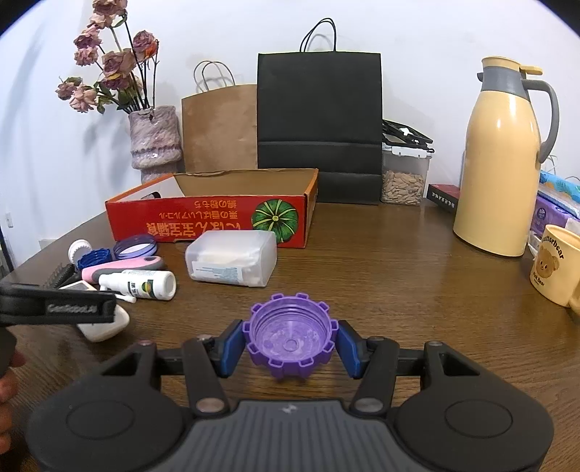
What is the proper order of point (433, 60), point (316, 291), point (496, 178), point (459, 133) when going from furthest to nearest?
point (459, 133) → point (433, 60) → point (496, 178) → point (316, 291)

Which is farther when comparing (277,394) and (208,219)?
(208,219)

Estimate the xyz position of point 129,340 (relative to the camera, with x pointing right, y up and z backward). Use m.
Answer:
(-0.141, -0.068, -0.198)

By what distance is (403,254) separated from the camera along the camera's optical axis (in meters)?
0.338

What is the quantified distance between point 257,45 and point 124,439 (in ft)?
2.423

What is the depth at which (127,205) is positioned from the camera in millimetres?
356

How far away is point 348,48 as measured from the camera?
485 millimetres

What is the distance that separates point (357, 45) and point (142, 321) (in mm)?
697

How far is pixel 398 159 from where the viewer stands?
1.653 ft

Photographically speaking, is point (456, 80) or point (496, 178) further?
point (456, 80)

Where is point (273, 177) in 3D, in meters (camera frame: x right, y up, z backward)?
(-0.036, 0.173, -0.536)

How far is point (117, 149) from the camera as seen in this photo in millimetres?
673

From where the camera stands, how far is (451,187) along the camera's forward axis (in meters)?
0.559

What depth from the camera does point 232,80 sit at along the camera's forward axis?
556 mm

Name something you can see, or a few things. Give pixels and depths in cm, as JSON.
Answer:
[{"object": "purple toothed cap", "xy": [289, 336], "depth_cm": 14.3}, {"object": "brown table", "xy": [417, 291], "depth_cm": 26.3}, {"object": "red cardboard box", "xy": [203, 221], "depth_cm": 35.3}]

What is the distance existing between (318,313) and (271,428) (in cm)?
9.9

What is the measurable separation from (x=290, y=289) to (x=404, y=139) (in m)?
0.422

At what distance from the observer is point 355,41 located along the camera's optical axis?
1.551ft
